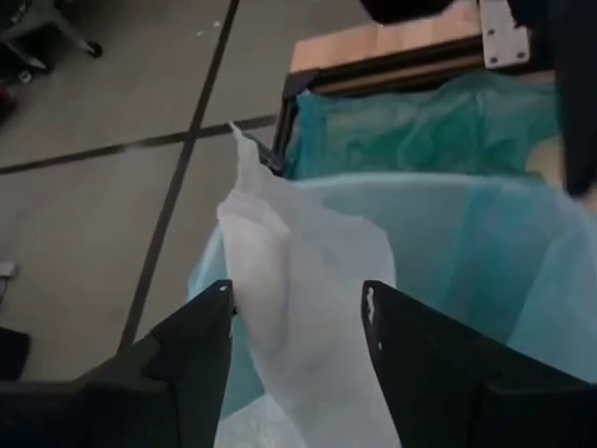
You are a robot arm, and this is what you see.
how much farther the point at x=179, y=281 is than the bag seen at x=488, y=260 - 1476 mm
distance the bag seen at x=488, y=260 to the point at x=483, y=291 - 20 mm
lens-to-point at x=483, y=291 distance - 210 mm
